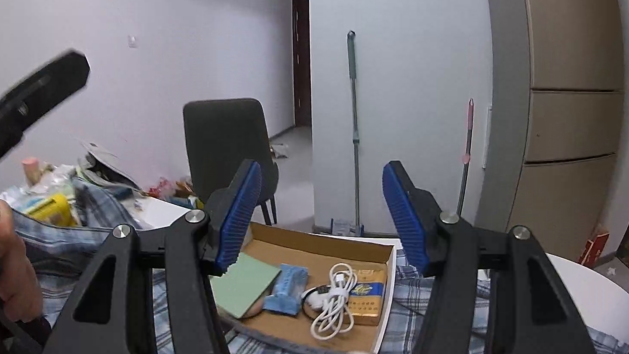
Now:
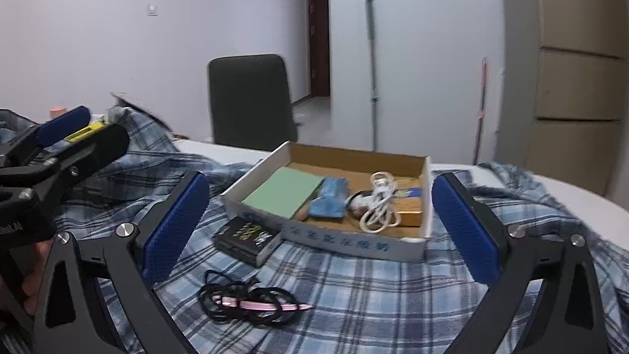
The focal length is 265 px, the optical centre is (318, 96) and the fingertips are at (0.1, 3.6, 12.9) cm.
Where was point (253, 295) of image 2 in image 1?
out of view
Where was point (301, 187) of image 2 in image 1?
[256, 280]
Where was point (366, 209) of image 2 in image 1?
[320, 311]
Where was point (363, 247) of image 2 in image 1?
[311, 352]
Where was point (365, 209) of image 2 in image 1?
[319, 311]
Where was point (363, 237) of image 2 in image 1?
[310, 347]
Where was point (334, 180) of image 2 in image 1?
[291, 274]
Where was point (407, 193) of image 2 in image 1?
[367, 290]
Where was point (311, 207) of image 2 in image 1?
[265, 302]
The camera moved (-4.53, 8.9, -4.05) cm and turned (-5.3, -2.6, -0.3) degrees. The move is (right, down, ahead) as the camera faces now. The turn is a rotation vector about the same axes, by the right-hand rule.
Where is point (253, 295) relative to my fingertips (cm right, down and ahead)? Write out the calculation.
Same point in image 1: out of view, so can't triangulate
Depth ~ 18.1 cm
Right of the camera ~ -5.8 cm
Down from the camera ~ 17.6 cm
Offset = (right, down, depth) - fingertips = (-5.8, 17.6, 18.1) - (0.1, 3.6, 12.9) = (-5.9, 14.0, 5.2) cm
Between the fingers? no
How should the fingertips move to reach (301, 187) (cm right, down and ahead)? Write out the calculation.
Same point in image 1: (256, 280)
Lens distortion: too large to triangulate
Depth ~ 34.1 cm
Right of the camera ~ -2.3 cm
Down from the camera ~ 12.2 cm
Offset = (right, down, depth) - fingertips = (-2.3, 12.2, 34.1) - (0.1, 3.6, 12.9) = (-2.4, 8.6, 21.2) cm
Between the fingers? no
